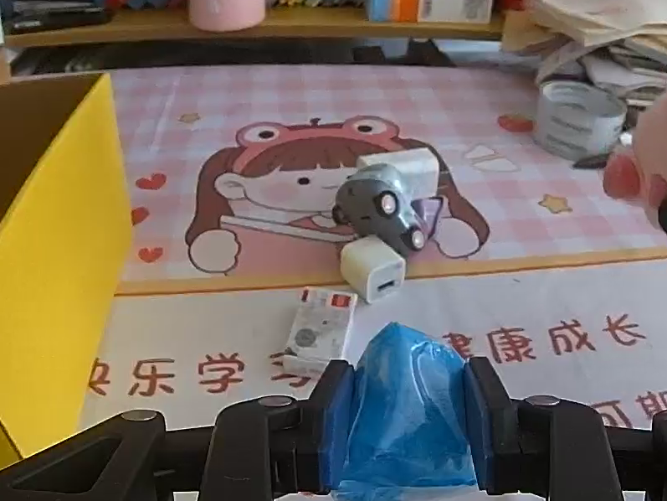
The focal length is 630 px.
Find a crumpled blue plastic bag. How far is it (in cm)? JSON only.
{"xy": [402, 427], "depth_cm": 12.5}
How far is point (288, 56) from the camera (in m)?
0.697
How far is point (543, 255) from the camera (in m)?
0.417
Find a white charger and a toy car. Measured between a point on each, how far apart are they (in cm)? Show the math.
White charger: pixel (371, 273), depth: about 35.1 cm
Toy car: pixel (382, 205), depth: about 35.6 cm
Difference across the image: about 3.9 cm
Depth difference = 35.6 - 35.1 = 0.5 cm
Distance = sqrt(difference across the image^2 + depth difference^2) = sqrt(3.9^2 + 0.5^2) = 3.9 cm
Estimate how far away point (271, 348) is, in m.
0.325
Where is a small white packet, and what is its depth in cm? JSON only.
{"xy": [320, 327], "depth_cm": 32.2}
